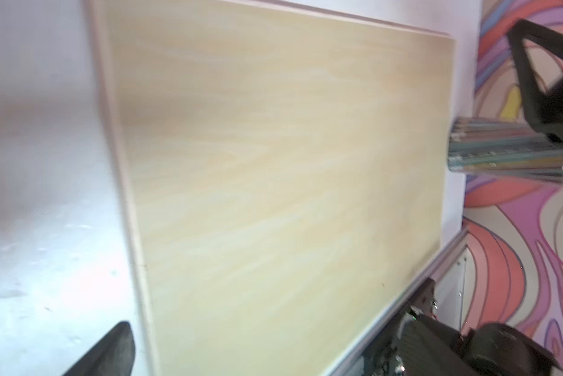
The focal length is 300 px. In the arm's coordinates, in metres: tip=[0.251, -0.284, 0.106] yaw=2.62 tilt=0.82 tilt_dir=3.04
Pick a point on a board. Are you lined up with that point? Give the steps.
Board: at (279, 110)
Where the gripper would land if lowered straight down: (147, 249)
Gap right in the picture: about 0.095 m
Gap up in the picture: about 0.067 m
Picture right, in the arm's axes = (cos(yaw), sin(yaw)) = (cos(2.62), sin(2.62)) = (-0.867, 0.498)
Picture up, in the arm's axes = (-sin(yaw), cos(yaw)) = (-0.498, -0.867)
Move = gap right * picture right + gap up * picture up = 0.095 * (-0.867, 0.498) + 0.067 * (-0.498, -0.867) = (-0.116, -0.011) m
Goal = tip + move = (0.251, -0.284) + (-0.116, -0.011) = (0.135, -0.295) m
Distance to move = sqrt((-0.116)^2 + (-0.011)^2) = 0.117 m
Lined up (within 0.02 m)? 0.117 >= 0.02, so no
